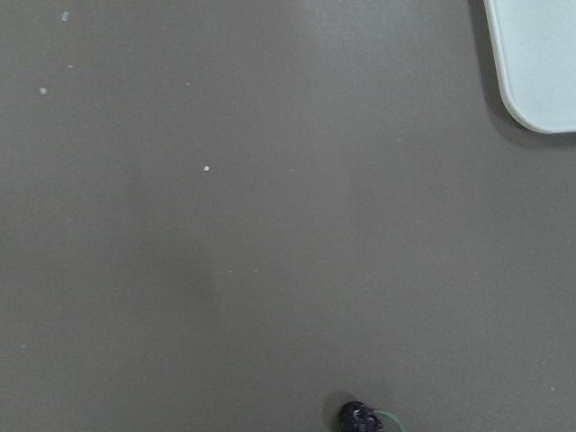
depth of pixel (445, 188): 28.9 cm
pixel (354, 58) / pixel (140, 219) distance: 18.3 cm
pixel (406, 183) → pixel (445, 188) length: 2.8 cm
camera range to pixel (225, 31): 28.9 cm
range pixel (96, 20) to pixel (225, 31): 8.6 cm
depth at pixel (96, 20): 28.1 cm
viewer distance to pixel (140, 219): 26.4 cm
pixel (354, 58) depth: 29.6 cm
